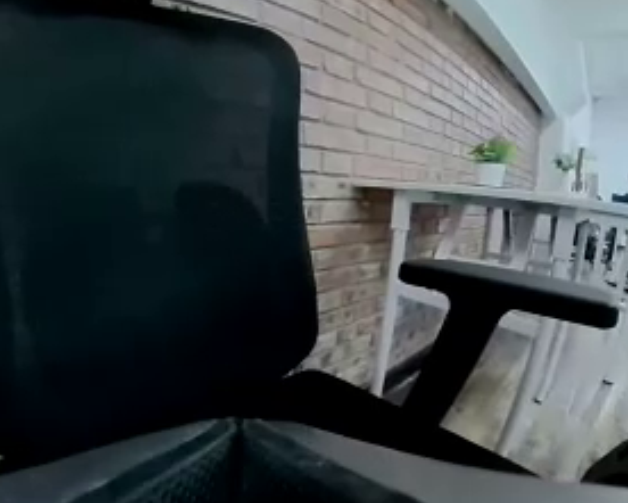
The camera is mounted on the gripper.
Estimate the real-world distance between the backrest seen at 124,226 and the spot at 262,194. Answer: 20.6 centimeters
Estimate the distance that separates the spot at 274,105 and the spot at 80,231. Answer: 34.9 centimeters
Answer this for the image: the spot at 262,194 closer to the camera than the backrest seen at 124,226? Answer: no
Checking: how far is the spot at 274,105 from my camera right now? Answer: 51.6 centimeters
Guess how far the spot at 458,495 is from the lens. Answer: 6.4 centimeters
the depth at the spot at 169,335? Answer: 38.4 centimeters
